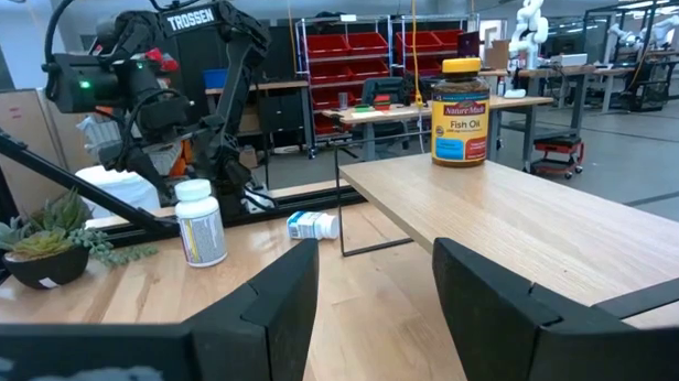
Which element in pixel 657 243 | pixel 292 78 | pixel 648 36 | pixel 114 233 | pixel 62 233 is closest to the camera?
pixel 657 243

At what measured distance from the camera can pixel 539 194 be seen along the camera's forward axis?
0.368m

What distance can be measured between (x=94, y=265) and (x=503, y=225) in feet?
2.039

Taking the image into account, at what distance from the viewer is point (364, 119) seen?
2540 millimetres

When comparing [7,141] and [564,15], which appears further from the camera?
[564,15]

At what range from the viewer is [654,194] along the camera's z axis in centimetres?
271.2

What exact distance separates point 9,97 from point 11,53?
1918 mm

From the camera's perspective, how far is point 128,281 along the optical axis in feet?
1.754

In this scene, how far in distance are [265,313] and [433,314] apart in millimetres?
396

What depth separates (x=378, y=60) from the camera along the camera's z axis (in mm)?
4587

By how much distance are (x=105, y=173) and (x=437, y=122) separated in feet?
7.436

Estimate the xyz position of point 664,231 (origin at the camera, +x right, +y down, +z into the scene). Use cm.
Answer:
(24.8, 3.2, 26.9)

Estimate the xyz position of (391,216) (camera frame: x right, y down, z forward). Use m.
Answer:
(0.053, 0.026, 0.360)

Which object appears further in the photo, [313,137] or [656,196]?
[313,137]

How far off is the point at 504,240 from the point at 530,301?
0.235m

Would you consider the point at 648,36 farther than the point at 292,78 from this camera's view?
Yes

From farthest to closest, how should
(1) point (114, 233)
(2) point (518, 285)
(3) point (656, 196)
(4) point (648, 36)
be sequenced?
1. (4) point (648, 36)
2. (3) point (656, 196)
3. (1) point (114, 233)
4. (2) point (518, 285)

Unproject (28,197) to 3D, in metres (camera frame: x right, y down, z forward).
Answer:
(-2.380, 0.055, 2.712)

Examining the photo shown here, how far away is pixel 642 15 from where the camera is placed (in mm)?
4942

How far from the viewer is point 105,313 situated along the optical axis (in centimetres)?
46.5

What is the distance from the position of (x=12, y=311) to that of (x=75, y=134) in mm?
3661

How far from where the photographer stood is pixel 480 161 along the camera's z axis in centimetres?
48.2

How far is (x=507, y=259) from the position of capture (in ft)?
0.825
